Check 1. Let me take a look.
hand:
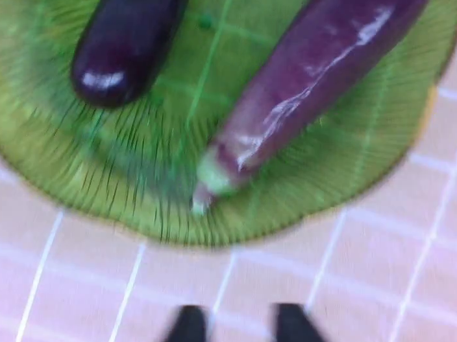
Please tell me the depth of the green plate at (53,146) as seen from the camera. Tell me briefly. The camera is 308 millimeters from the green plate at (53,146).
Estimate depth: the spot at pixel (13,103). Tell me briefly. 304 millimeters or so.
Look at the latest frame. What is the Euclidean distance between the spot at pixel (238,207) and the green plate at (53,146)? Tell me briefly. About 102 millimeters, straight-line.
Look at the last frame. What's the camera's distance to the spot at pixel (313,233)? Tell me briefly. 316 millimeters.
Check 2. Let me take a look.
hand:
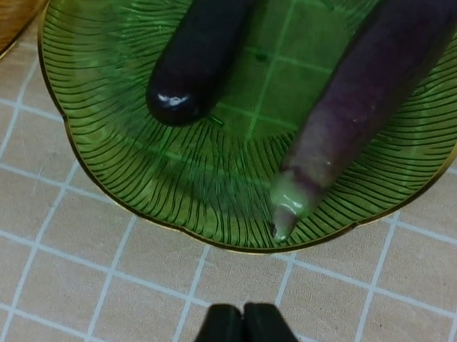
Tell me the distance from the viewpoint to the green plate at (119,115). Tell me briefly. Approximately 364 millimeters.
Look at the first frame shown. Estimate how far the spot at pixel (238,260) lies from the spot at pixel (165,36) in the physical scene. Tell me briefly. I'd say 122 millimeters.
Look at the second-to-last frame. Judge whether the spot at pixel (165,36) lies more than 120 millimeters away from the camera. Yes.
